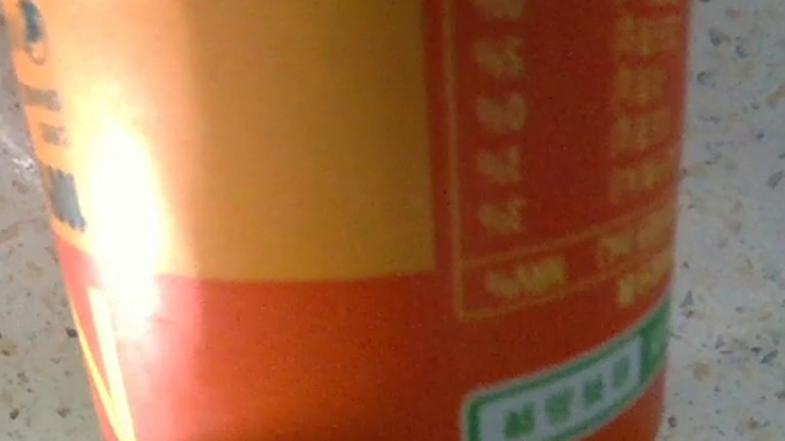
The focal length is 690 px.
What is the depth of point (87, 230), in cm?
4.7
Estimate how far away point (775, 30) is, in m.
0.097
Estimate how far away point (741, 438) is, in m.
0.113
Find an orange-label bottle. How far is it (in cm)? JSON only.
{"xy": [350, 43], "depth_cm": 3.7}
